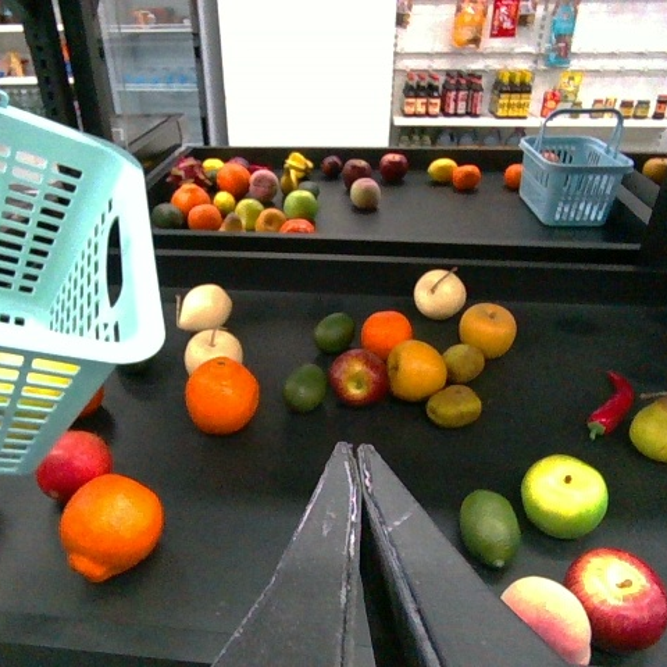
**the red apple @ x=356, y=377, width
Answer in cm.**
7.9

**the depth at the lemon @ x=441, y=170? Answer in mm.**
1782

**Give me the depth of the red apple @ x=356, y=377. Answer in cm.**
75.7

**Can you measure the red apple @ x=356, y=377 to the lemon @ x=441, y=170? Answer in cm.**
124.4

